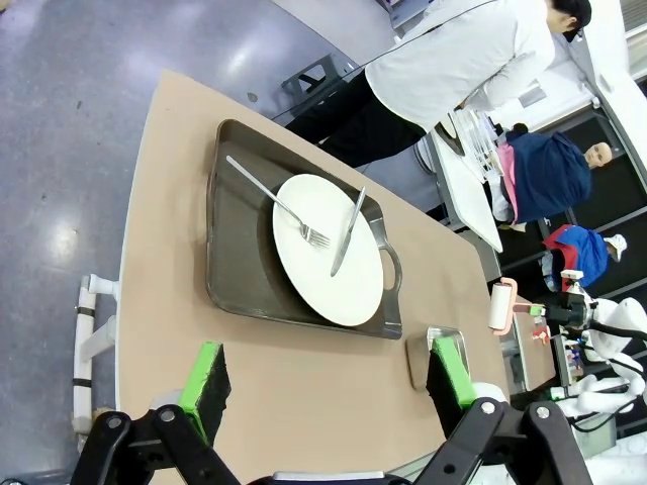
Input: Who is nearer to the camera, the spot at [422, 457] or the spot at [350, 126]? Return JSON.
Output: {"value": "spot at [422, 457]"}
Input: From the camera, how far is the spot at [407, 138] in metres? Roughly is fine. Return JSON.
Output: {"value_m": 1.21}
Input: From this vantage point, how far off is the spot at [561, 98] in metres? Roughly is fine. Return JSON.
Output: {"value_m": 3.84}
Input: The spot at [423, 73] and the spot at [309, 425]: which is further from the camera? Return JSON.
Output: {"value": "spot at [423, 73]"}
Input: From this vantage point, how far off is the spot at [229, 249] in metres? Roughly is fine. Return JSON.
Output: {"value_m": 0.45}
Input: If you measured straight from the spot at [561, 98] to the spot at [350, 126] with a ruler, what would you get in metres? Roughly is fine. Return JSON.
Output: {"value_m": 4.28}
